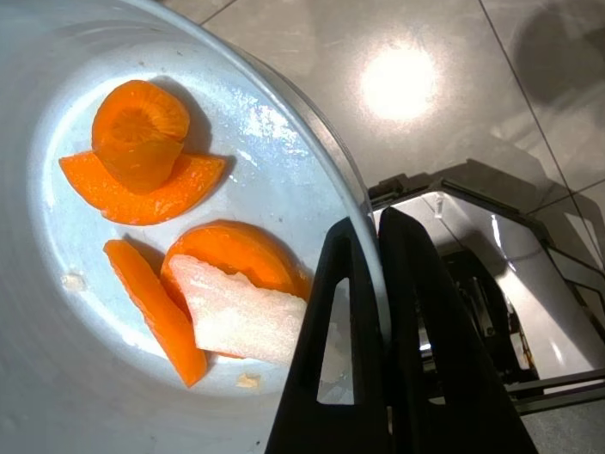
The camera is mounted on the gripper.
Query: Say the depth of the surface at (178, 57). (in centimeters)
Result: 12.5 cm or so.
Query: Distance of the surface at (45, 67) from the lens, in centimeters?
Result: 12.5 cm or so.
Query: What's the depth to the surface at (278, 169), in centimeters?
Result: About 12.7 cm.
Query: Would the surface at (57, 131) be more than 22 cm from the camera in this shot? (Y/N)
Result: N
